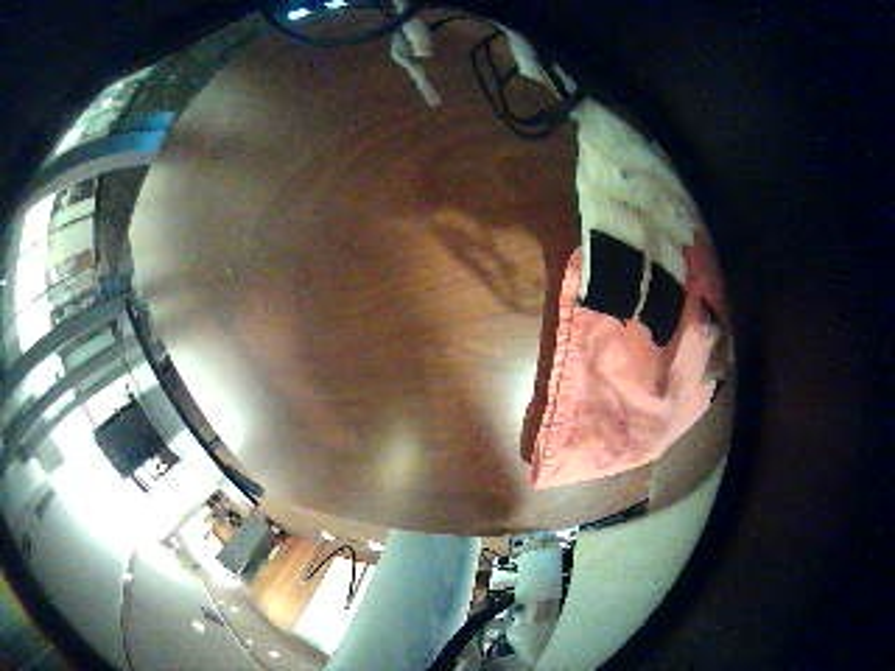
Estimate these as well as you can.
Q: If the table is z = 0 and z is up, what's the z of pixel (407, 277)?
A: 0.0 cm
